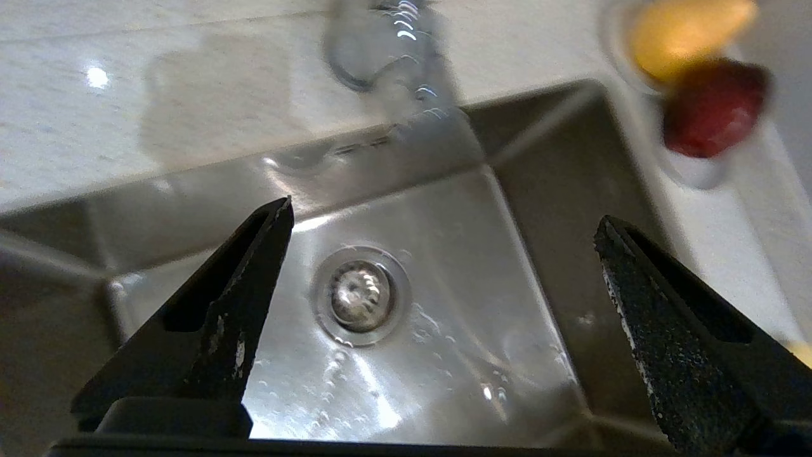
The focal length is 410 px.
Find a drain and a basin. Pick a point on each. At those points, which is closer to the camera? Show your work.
Drain: pixel (362, 296), depth ≈ 48.8 cm
Basin: pixel (460, 204), depth ≈ 57.0 cm
Comparison: 48.8 < 57.0
Closer: drain
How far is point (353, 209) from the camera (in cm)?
52.5
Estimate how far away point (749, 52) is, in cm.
41.3
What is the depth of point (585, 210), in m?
0.492
